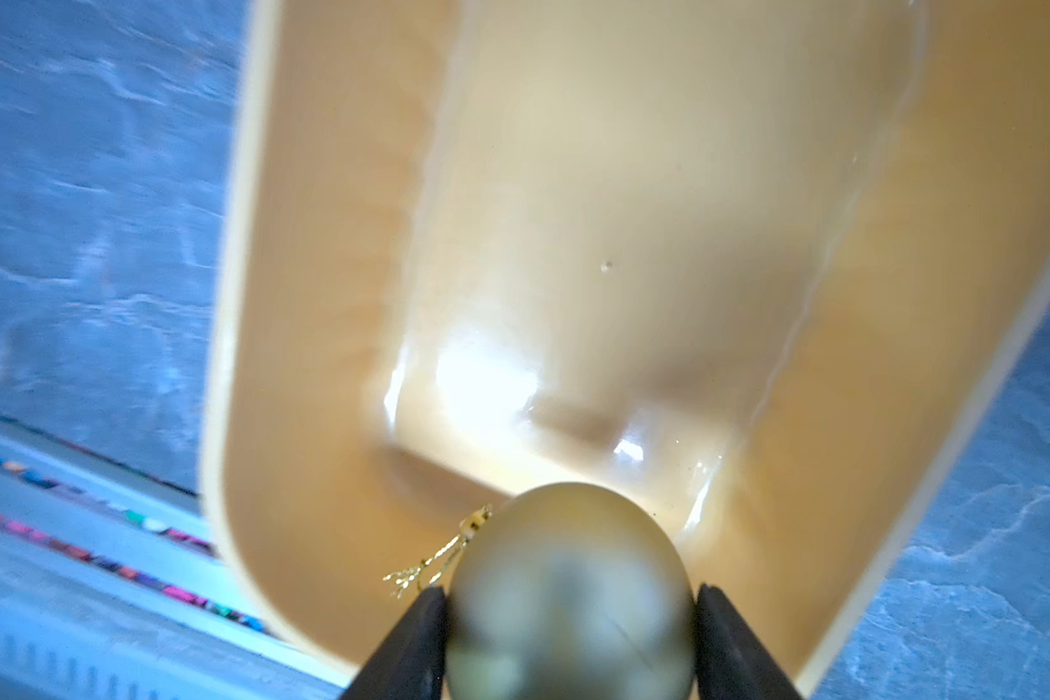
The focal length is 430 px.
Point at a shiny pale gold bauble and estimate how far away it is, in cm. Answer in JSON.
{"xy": [572, 599], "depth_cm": 8.2}
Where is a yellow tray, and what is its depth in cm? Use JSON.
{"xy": [674, 250], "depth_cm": 14.9}
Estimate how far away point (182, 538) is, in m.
0.201
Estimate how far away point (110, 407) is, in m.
0.182
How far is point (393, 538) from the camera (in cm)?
15.6
